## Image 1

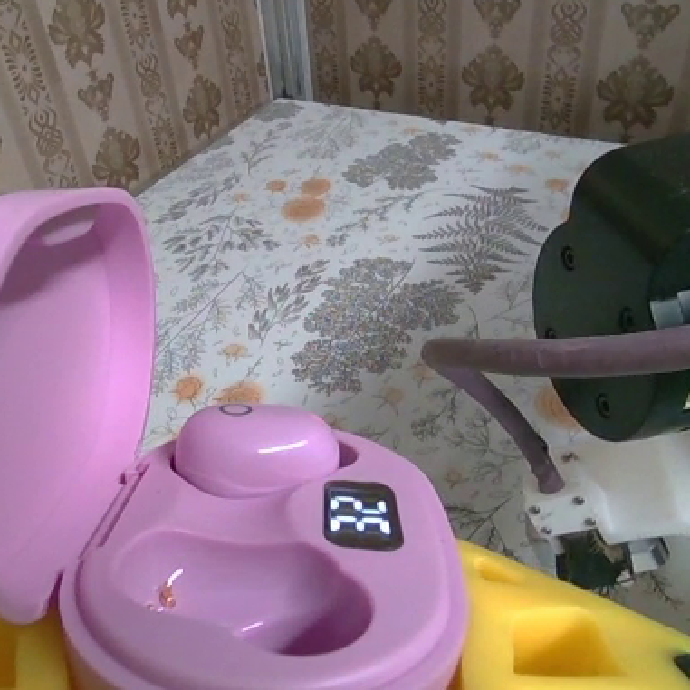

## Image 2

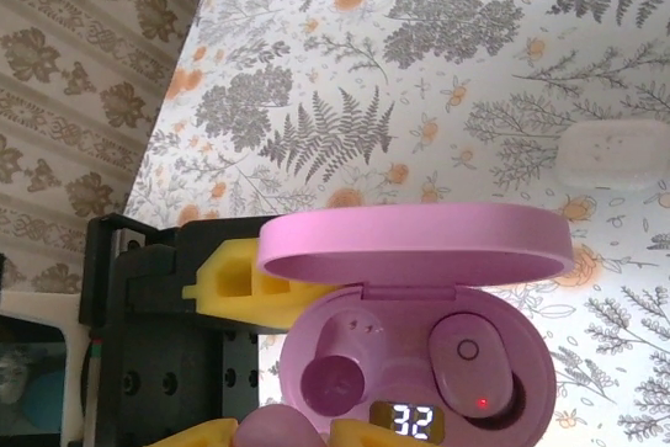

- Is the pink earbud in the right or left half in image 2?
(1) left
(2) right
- 2
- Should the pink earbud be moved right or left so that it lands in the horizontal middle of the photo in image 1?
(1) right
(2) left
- 1
